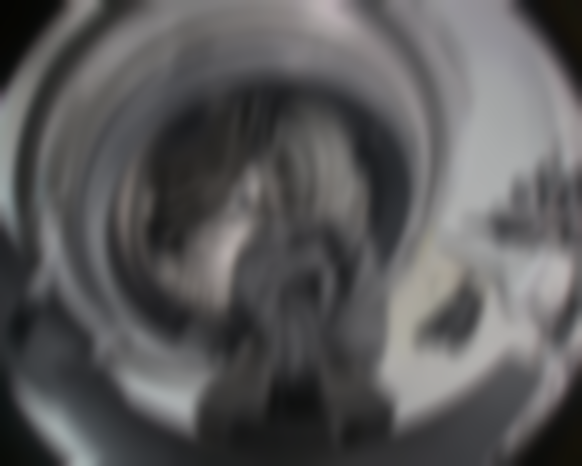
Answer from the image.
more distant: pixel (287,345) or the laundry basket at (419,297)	laundry basket at (419,297)
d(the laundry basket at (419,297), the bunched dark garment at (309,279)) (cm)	63.7
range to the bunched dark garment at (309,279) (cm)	5.6
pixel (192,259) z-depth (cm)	38.4
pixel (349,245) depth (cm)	6.0
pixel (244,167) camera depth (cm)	32.1
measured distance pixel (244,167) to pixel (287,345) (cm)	34.2
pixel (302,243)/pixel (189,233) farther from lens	pixel (189,233)
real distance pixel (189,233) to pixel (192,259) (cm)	7.7
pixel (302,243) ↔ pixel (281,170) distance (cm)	34.5
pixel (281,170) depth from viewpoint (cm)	37.1
